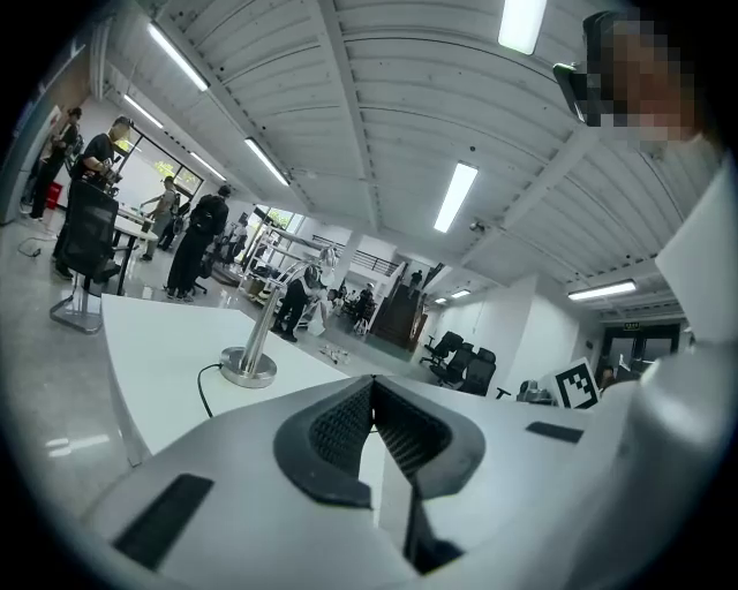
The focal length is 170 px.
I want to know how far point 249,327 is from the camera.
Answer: 629mm
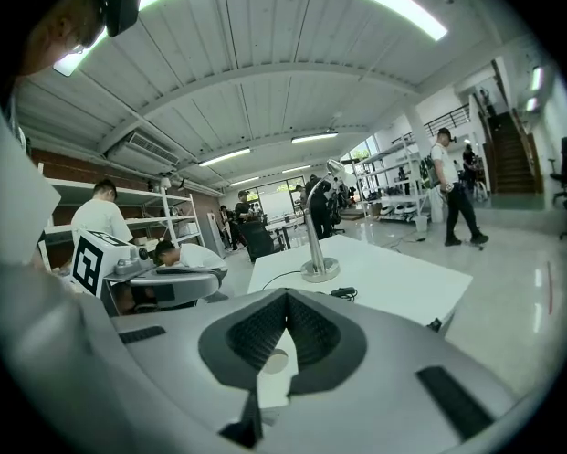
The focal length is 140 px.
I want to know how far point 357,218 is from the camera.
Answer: 4462mm
